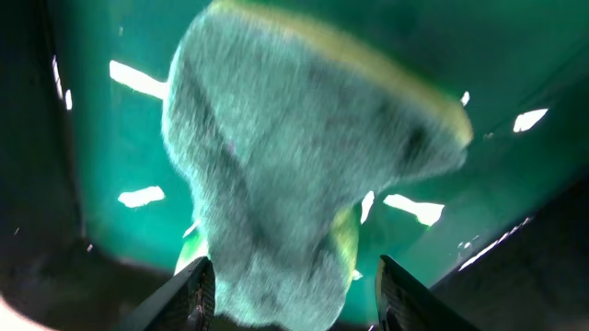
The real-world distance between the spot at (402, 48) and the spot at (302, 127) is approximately 1.5 inches.
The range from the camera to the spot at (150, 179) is 4.8 inches.
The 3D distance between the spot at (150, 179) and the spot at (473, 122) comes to 4.7 inches.
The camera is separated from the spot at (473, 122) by 3.6 inches.
